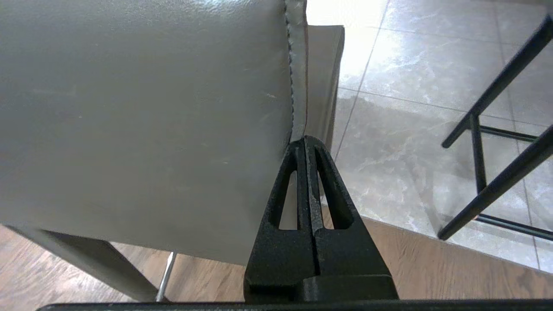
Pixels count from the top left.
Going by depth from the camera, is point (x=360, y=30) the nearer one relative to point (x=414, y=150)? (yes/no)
no
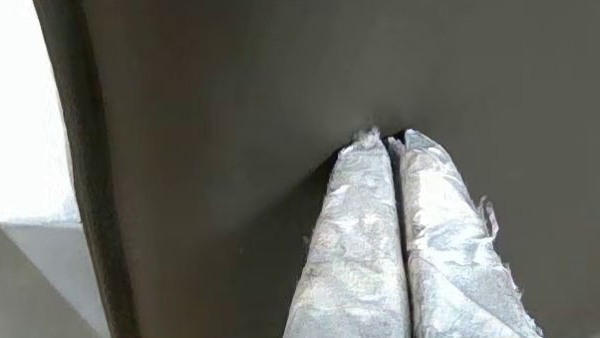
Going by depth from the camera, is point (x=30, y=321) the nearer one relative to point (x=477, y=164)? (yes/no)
no
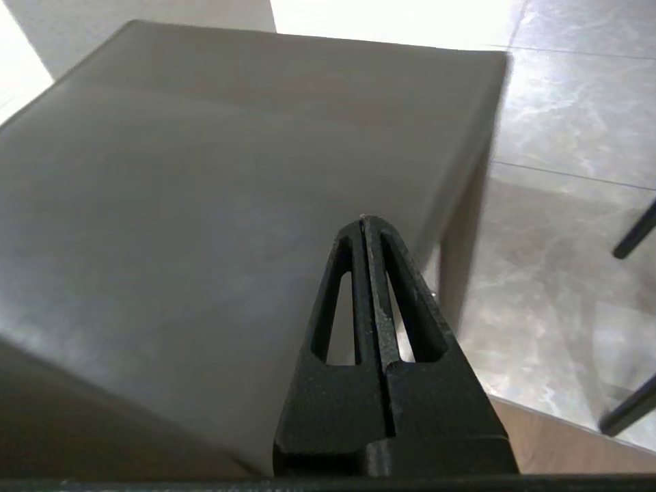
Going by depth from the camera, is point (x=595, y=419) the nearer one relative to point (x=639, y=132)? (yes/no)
yes
